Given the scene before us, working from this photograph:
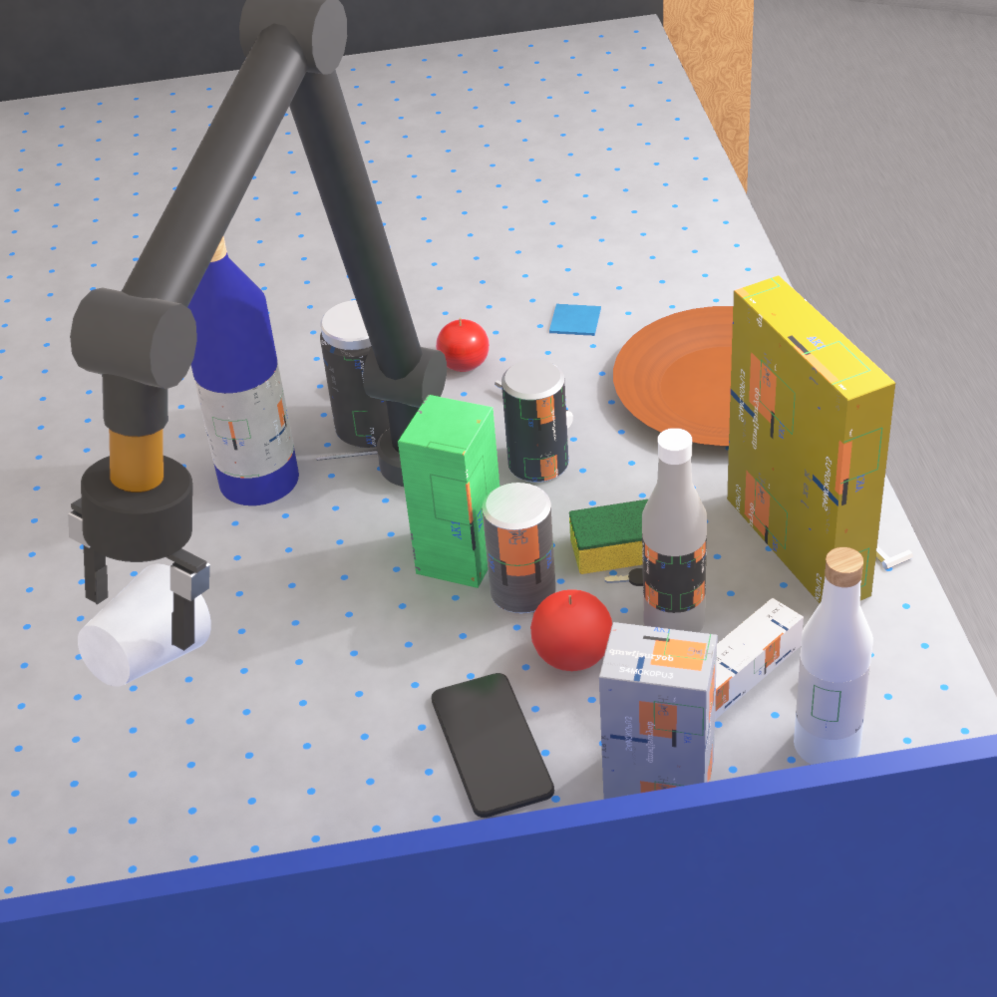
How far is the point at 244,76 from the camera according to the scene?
136.9cm

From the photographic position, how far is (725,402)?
192.5cm

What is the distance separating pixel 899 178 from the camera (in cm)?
355.1

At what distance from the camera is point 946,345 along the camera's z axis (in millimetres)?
3129

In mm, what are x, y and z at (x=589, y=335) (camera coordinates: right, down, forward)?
(108, -193, 2040)

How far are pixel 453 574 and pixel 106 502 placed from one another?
1.680ft

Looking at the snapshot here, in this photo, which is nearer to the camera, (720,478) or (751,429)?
(751,429)

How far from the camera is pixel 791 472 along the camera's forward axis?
5.411 feet

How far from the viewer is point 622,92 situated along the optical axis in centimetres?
246.5

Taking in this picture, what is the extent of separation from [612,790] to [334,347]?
590mm

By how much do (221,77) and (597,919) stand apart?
1.65 metres

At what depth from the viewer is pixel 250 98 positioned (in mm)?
1354

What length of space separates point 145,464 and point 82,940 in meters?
0.35

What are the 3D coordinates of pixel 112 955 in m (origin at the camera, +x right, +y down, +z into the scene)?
(-0.283, 0.335, 1.261)

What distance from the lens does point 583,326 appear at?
2.05 metres

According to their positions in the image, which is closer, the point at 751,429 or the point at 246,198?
the point at 751,429

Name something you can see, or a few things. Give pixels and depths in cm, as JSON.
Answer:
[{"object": "tile", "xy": [575, 319], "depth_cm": 205.9}, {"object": "cup", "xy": [138, 630], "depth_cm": 137.1}]

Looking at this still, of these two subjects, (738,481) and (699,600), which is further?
(738,481)
